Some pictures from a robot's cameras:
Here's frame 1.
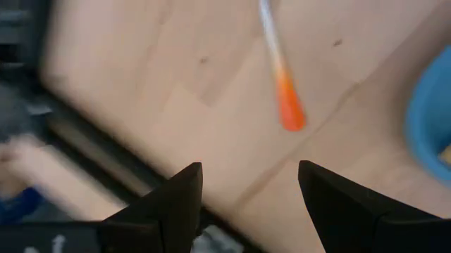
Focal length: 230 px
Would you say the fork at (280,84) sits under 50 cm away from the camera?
Yes.
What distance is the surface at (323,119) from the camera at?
Close to 22 cm.
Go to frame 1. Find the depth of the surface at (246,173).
Close to 27 cm.
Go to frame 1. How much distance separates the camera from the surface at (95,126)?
The camera is 31 cm from the surface at (95,126).
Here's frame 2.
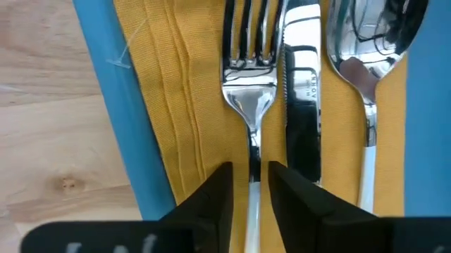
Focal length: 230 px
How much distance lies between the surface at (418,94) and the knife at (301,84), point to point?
~7 cm
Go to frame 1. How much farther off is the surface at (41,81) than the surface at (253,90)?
The surface at (41,81) sits 8 cm further back.
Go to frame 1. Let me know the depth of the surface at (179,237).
Looks like 7 cm.
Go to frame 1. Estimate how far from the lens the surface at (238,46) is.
It's roughly 22 cm from the lens.
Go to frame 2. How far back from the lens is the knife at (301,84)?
10 cm, roughly.
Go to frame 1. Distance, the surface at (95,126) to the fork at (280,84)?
Straight line: 25 cm.
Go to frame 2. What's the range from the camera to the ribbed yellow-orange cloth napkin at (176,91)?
I'd say 10 cm.
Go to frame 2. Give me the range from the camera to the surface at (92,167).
The camera is 12 cm from the surface at (92,167).
